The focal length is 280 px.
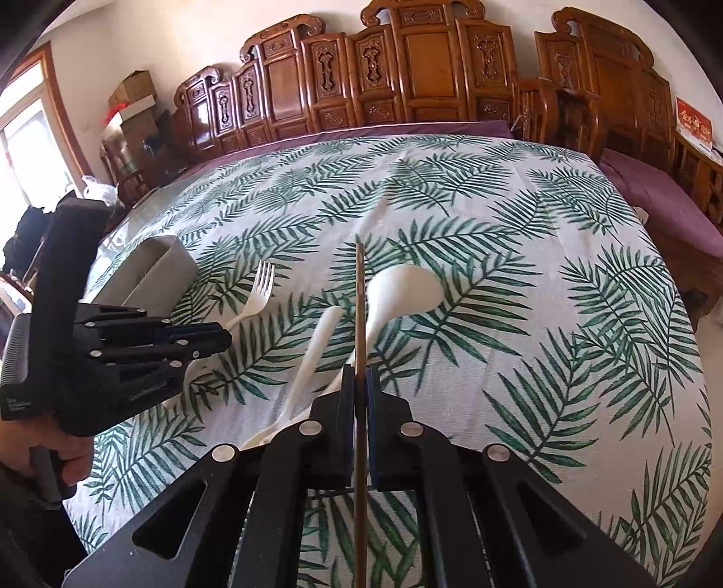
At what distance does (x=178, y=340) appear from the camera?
0.16m

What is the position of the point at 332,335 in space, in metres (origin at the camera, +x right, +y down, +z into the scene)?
(-0.020, 0.022, 0.200)

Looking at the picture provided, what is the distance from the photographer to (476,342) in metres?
0.17

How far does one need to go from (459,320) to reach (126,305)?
0.999ft

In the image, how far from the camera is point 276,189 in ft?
1.36

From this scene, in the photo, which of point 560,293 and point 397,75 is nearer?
point 560,293

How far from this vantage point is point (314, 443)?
76 millimetres

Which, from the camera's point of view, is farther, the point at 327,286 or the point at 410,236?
the point at 410,236

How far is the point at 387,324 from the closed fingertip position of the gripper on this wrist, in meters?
0.07

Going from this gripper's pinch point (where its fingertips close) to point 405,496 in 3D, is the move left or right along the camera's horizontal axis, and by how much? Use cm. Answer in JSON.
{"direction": "right", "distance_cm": 2.3}

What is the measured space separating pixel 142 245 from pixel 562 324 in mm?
487

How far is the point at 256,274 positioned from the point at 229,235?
122 mm

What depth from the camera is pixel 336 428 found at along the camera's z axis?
0.09 metres

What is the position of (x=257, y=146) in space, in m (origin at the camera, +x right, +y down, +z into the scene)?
(-0.544, -0.841, 1.232)

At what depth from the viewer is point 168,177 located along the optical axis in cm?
143.0

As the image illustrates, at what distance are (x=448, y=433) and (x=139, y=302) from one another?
0.30m

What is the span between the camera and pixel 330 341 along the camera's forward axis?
196 millimetres

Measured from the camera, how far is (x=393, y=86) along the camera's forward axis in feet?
2.92

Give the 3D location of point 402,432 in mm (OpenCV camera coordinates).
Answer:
(13, 39, 79)

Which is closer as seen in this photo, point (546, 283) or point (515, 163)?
point (546, 283)

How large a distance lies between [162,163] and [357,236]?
1953 mm

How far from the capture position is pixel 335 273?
24.3cm

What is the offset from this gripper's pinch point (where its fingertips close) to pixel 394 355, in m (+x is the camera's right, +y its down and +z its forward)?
(0.021, -0.004, 0.050)

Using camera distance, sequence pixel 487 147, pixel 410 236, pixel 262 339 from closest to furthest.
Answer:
pixel 262 339, pixel 410 236, pixel 487 147

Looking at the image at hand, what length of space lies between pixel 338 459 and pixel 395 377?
0.328ft

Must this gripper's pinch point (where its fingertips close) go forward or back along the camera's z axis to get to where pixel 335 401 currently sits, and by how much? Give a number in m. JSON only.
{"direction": "back", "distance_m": 0.031}

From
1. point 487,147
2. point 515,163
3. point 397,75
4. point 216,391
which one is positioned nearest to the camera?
point 216,391
